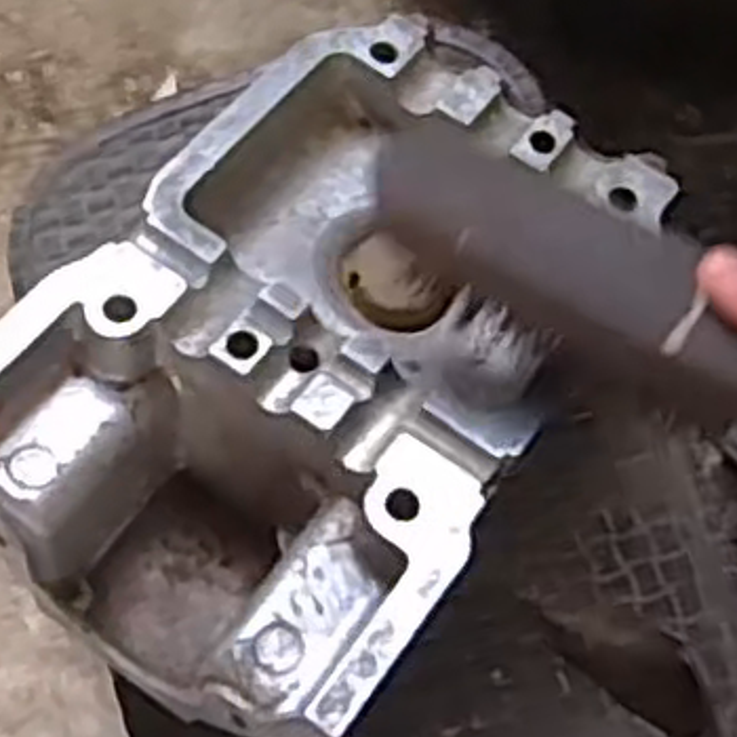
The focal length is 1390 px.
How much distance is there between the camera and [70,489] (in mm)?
392

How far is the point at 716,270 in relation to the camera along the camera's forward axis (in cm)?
35.6

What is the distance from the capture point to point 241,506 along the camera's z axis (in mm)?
435

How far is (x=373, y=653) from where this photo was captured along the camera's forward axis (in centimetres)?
35.3

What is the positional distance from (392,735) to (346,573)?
0.075 m

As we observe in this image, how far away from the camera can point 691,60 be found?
0.784 metres

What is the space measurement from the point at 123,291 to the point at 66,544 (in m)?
0.075

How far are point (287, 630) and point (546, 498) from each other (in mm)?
108

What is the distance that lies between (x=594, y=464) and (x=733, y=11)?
0.402 metres

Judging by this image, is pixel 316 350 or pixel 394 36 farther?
pixel 394 36

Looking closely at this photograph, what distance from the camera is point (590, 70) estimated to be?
82.1 centimetres

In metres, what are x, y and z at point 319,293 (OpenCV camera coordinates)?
(-0.016, -0.024, 0.435)

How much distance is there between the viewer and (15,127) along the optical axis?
796 millimetres

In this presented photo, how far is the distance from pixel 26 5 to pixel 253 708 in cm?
55.5

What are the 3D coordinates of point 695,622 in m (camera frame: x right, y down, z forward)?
(0.100, 0.078, 0.433)

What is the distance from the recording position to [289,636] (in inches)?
14.76

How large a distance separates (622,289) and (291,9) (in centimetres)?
48.8

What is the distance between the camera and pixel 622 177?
0.443 metres

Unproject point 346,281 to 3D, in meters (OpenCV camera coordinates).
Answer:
(-0.007, -0.028, 0.445)
